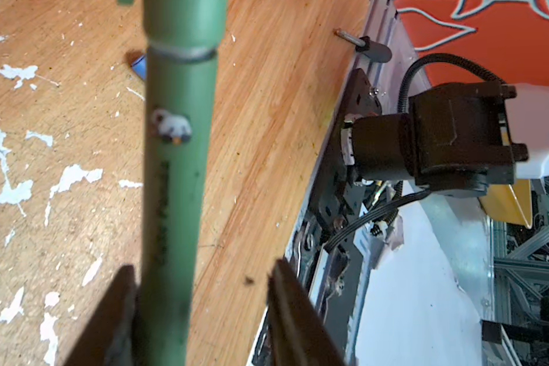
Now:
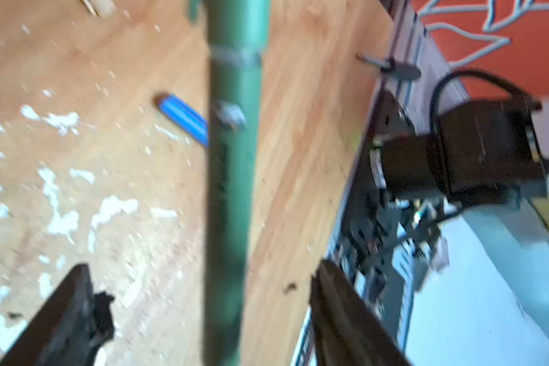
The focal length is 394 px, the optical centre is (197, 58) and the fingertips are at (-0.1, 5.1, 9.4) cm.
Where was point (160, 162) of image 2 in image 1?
[130, 128]
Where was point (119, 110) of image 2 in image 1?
[86, 66]
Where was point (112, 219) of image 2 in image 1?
[73, 189]
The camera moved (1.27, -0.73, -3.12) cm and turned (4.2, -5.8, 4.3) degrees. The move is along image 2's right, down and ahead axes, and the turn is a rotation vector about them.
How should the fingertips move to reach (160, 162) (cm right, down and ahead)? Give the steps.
Same point in image 1: (130, 128)
Lens distortion: small
With the camera's turn undone = (130, 128) rotated by (-4.2, 5.8, -4.3) degrees = (176, 161)
Parallax in x = 176 - 160 = 16 px
Pixels from centre = 176 - 197 = -21 px
Depth = (focal length * move right - pixels from centre * move ahead) / parallax = (394 * 1.27 - (-21) * (-3.12)) / 16 = (500.38 - 65.52) / 16 = 434.86 / 16 = 27.2 cm
Right of the camera ~ -2.6 cm
Down from the camera ~ 6.7 cm
Offset = (right, down, depth) - fingertips = (-2.6, 6.7, 27.2) - (-0.1, 5.1, 9.4) = (-2.5, 1.6, 17.8) cm
Between the fingers? no
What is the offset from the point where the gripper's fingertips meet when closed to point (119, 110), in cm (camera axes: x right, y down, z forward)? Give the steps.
Same point in image 1: (86, 66)
Lens distortion: small
With the camera's turn undone = (86, 66) rotated by (-4.2, 5.8, -4.3) degrees = (130, 101)
Parallax in x = 130 - 119 = 11 px
Pixels from centre = 130 - 197 = -67 px
Depth = (focal length * move right - pixels from centre * move ahead) / parallax = (394 * 1.27 - (-67) * (-3.12)) / 11 = (500.38 - 209.04) / 11 = 291.34 / 11 = 26.5 cm
Right of the camera ~ -5.3 cm
Down from the camera ~ 3.3 cm
Offset = (right, down, depth) - fingertips = (-5.3, 3.3, 26.5) - (-0.1, 5.1, 9.4) = (-5.2, -1.8, 17.1) cm
Between the fingers? no
